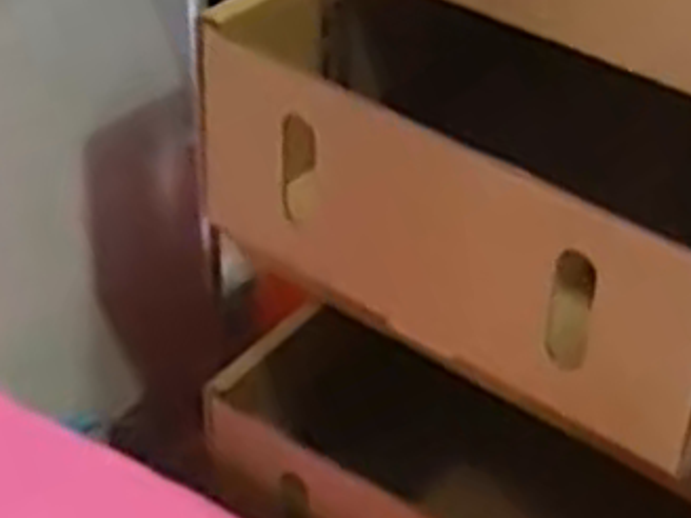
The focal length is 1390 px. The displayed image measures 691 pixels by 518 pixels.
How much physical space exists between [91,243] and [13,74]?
0.174m

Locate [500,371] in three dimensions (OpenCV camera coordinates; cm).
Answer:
(6.7, 4.9, 60.7)

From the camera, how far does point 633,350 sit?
555mm

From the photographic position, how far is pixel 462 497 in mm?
842

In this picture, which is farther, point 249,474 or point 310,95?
point 249,474

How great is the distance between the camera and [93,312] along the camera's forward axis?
95.2cm

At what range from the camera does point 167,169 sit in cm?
90.3

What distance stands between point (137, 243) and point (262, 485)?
234 mm

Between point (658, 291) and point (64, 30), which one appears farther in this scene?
point (64, 30)

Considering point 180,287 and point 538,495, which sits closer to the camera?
point 538,495

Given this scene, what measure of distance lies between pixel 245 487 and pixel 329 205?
0.696 ft

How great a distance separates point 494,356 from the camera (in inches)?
23.98

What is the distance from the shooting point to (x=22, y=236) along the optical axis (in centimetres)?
83.3

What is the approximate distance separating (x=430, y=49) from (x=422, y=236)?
0.380 feet

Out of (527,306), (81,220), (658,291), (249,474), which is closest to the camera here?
(658,291)

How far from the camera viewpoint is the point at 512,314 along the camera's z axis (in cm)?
59.1

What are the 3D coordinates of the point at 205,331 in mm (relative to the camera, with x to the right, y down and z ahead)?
(-98, 51, 1025)

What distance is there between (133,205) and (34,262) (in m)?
0.089

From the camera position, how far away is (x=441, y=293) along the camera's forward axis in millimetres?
616

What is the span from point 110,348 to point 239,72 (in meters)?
0.416

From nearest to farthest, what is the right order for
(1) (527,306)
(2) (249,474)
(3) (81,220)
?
1. (1) (527,306)
2. (2) (249,474)
3. (3) (81,220)

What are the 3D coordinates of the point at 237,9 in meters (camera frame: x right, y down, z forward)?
(-0.050, -0.115, 0.644)

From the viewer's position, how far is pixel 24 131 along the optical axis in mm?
813
